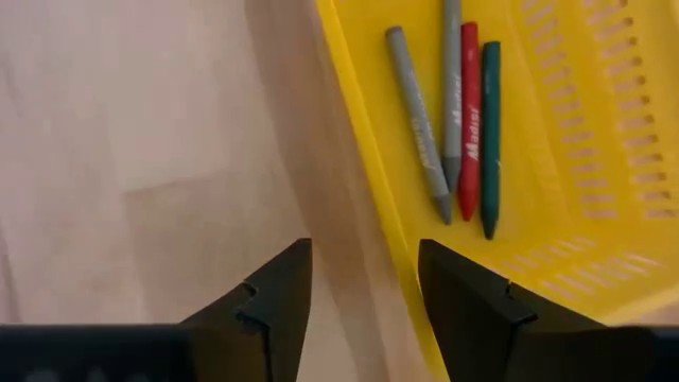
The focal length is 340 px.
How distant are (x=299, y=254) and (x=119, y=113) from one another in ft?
0.34

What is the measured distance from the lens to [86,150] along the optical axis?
0.14m

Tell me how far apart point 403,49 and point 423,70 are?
14mm

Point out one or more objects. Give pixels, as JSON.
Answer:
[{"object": "yellow bin", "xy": [365, 159]}]

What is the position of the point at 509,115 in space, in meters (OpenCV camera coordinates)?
(0.079, -0.036, 0.158)

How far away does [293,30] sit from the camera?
0.488 ft

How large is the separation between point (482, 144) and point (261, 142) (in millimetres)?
96

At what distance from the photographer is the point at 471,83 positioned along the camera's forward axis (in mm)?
149

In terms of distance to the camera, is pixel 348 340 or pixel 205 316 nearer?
pixel 205 316

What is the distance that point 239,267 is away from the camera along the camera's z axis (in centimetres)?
14.2

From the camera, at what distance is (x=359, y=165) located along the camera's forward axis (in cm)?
15.0

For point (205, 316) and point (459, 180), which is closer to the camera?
point (205, 316)

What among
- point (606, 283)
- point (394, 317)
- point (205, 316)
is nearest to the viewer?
point (205, 316)

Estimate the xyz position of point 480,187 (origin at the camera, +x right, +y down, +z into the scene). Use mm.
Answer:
(62, -3, 152)

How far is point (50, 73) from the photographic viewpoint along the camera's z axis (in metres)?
0.14

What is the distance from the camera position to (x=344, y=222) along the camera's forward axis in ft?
0.49

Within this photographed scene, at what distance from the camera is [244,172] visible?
0.14 metres

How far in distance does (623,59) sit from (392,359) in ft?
0.49
